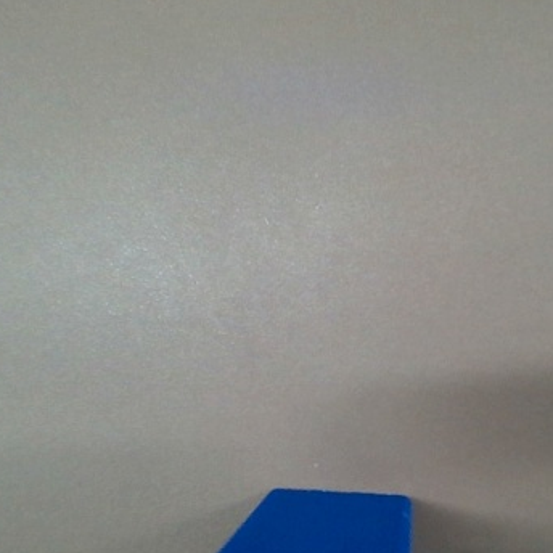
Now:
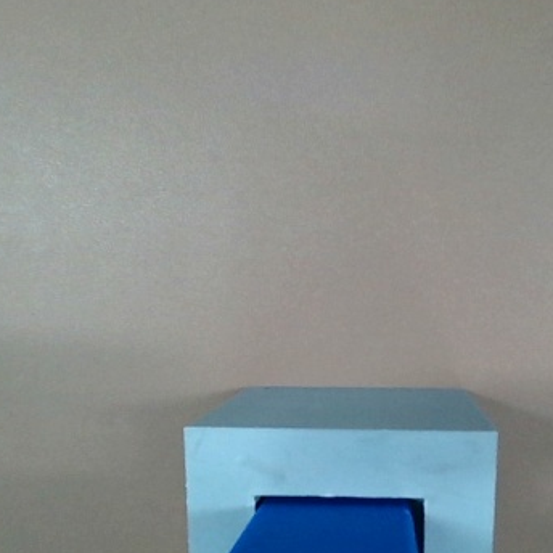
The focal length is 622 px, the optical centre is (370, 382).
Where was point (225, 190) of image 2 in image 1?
out of view
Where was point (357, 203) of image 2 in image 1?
out of view
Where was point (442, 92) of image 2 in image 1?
out of view
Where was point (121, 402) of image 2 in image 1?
out of view
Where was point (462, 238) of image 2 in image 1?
out of view
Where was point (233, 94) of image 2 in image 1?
out of view
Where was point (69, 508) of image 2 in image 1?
out of view
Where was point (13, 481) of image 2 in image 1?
out of view
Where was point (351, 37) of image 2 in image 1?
out of view
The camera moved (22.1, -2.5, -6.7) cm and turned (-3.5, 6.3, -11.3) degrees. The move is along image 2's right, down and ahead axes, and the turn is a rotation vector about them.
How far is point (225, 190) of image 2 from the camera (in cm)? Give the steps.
Same point in image 1: out of view, so can't triangulate
Depth ≈ 23.9 cm
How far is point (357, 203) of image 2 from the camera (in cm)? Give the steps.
Same point in image 1: out of view, so can't triangulate
Depth ≈ 24.0 cm
